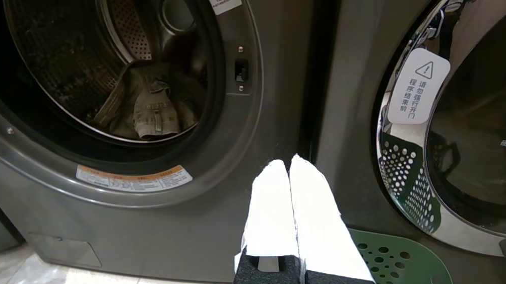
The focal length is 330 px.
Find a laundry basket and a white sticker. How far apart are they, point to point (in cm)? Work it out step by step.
Laundry basket: at (408, 271), depth ≈ 61.8 cm
White sticker: at (427, 67), depth ≈ 38.8 cm
Offset across the image ≈ 31.8 cm
Depth offset = 61.8 − 38.8 = 23.0 cm
Straight-line distance = √(offset across the image² + depth offset²) = √(31.8² + 23.0²) = 39.2 cm
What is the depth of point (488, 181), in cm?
48.8
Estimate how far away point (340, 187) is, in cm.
55.8
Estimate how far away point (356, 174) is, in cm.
53.0
